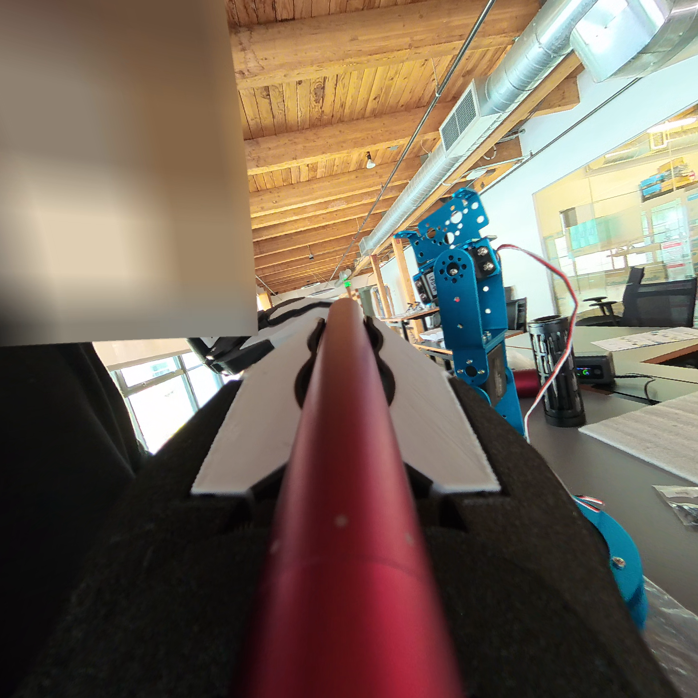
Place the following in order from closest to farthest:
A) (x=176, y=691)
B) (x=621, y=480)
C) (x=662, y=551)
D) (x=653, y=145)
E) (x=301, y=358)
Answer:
(x=176, y=691) → (x=301, y=358) → (x=662, y=551) → (x=621, y=480) → (x=653, y=145)

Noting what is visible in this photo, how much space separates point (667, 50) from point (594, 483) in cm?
311.5

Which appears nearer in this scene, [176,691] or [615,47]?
[176,691]

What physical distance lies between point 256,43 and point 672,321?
11.150 feet

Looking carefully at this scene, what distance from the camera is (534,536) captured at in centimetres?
5.5

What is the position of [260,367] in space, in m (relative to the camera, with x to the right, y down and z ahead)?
(-0.030, 0.006, 0.100)

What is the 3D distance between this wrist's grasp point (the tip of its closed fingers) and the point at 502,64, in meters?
3.544

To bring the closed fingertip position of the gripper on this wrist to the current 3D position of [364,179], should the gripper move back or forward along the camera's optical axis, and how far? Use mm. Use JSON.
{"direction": "forward", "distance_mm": 4467}

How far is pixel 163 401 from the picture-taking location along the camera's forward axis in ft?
10.123

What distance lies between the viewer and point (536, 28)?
2090 millimetres

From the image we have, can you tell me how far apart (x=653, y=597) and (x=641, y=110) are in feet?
16.547

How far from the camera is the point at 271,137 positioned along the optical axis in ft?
10.674

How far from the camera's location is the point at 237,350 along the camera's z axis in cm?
24.7

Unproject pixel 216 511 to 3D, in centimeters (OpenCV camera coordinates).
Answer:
(-2.7, 3.3, 5.9)

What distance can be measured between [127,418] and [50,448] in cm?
13.8

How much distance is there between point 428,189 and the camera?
438.1 cm

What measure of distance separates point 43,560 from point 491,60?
14.835ft

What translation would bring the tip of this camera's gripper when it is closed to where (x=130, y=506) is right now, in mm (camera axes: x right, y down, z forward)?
(-44, 47, -92)

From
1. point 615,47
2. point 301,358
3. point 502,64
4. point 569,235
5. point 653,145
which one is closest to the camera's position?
point 301,358

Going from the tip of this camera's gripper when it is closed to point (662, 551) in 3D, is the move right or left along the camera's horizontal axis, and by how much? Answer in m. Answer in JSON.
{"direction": "right", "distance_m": 0.278}

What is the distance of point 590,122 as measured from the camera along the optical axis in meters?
3.705

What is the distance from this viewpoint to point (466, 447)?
72 millimetres

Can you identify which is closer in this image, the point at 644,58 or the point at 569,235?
the point at 644,58

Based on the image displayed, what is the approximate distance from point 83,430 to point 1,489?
0.061 metres

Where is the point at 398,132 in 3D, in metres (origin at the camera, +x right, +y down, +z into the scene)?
(0.585, -2.575, 3.477)

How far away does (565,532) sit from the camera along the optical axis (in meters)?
0.056
